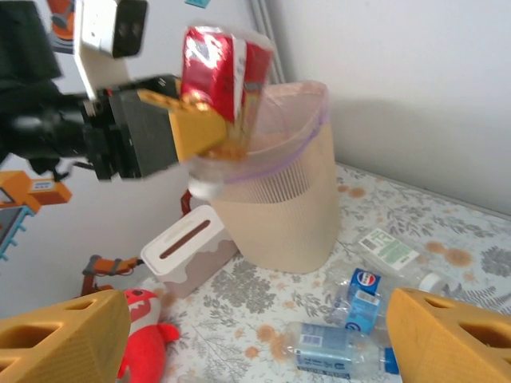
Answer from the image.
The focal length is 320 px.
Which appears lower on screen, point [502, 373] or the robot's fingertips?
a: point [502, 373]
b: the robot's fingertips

a: point [502, 373]

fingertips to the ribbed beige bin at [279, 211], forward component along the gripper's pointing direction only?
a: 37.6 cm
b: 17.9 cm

a: 37.6 cm

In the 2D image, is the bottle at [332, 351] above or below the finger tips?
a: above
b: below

b: below

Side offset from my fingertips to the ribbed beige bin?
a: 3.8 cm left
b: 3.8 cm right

b: 3.8 cm right

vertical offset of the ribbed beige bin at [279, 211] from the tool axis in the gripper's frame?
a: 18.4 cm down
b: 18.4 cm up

a: 18.4 cm down

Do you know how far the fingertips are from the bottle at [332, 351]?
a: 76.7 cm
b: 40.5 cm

b: 40.5 cm

